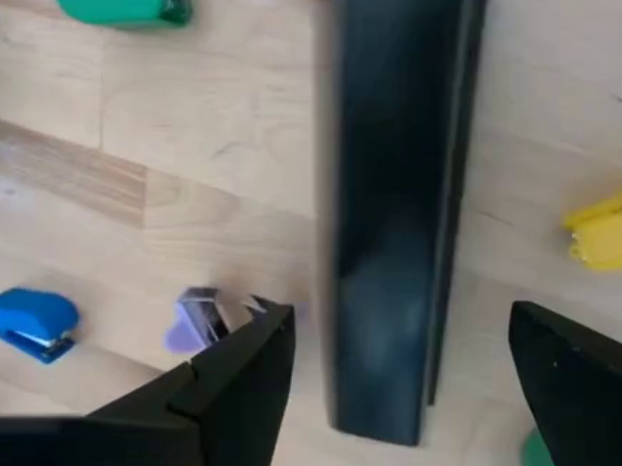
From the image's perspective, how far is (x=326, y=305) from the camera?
0.594 feet

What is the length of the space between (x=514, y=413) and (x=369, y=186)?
12.6 cm

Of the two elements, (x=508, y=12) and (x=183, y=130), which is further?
(x=183, y=130)

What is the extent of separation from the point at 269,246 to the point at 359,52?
0.10 m

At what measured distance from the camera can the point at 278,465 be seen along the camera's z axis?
0.725 ft

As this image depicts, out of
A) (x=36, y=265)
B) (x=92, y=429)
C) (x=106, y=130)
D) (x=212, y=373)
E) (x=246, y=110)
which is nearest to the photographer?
(x=92, y=429)

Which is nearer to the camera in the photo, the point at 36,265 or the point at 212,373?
the point at 212,373

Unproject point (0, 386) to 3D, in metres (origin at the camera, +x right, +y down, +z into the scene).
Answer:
(-0.170, 0.085, 0.268)

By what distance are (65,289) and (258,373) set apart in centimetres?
18.1

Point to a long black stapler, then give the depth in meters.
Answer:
(389, 196), 0.096 meters

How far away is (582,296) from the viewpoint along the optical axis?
146mm

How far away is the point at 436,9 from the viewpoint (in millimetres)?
82

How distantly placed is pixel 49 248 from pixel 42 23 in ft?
0.31

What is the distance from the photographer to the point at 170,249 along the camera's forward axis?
0.645 ft

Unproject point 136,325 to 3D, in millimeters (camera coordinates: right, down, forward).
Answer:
(-79, 42, 218)

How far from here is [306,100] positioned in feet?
0.51

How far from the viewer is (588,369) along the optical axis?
71 mm

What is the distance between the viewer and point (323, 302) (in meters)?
0.18
